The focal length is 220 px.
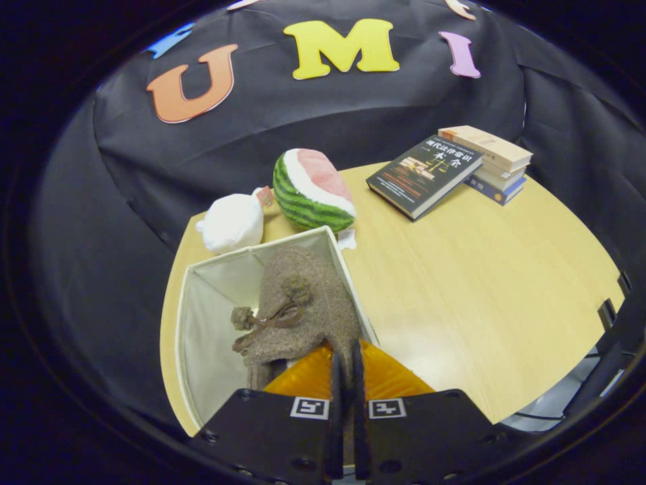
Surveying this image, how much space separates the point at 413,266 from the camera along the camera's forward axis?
1.146 ft

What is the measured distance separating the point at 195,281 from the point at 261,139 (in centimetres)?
56.2

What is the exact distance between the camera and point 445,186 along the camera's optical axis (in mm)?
401

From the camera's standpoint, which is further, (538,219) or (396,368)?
(538,219)

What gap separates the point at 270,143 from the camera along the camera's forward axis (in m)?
0.62

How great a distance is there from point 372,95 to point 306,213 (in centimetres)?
53.9

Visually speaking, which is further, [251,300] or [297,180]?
[297,180]

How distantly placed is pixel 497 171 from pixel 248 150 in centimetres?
73.7

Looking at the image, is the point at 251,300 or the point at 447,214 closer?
the point at 251,300

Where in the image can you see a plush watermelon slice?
[313, 190]

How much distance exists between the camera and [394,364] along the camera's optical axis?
96 mm

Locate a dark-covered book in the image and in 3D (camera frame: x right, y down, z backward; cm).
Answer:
(424, 176), at (22.7, -17.5, -43.5)

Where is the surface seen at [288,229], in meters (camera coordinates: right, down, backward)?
(-0.080, -0.034, -0.494)

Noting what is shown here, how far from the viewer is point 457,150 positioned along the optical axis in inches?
16.78

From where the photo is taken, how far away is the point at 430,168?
1.440 feet

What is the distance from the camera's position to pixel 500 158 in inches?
14.46

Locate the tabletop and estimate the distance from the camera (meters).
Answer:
(492, 296), 0.258 meters

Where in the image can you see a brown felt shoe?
[300, 303]

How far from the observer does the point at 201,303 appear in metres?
0.24

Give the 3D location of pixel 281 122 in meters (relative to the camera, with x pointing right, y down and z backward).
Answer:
(-0.147, -0.428, -0.572)

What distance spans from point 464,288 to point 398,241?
0.543 ft
